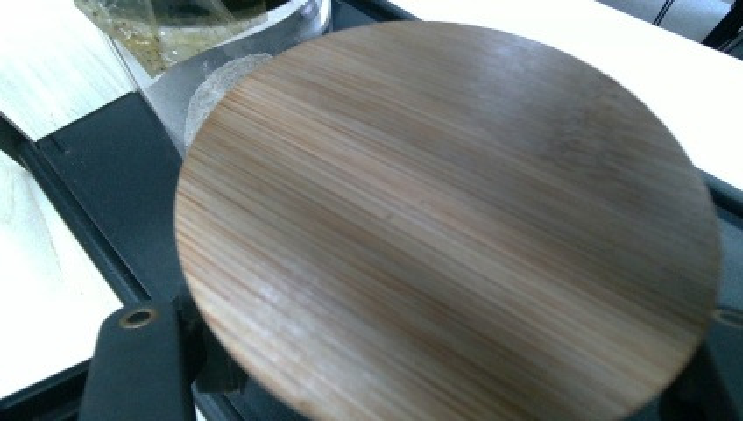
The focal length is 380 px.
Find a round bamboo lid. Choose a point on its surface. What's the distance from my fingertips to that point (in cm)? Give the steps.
Where the fingertips would meet: pixel (400, 232), depth ≈ 11.2 cm
Round bamboo lid: pixel (447, 221), depth ≈ 6.5 cm
Ahead = object depth − fingertip depth = 6.5 − 11.2 = -4.7 cm
Right of the fingertips ≈ 0.4 cm
Down from the fingertips ≈ -0.5 cm
Straight-line distance = √(ahead² + right² + down²) = √((-4.7)² + 0.4² + (-0.5)²) = 4.7 cm
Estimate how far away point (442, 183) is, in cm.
6.8
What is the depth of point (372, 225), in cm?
6.5
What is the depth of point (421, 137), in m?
0.074
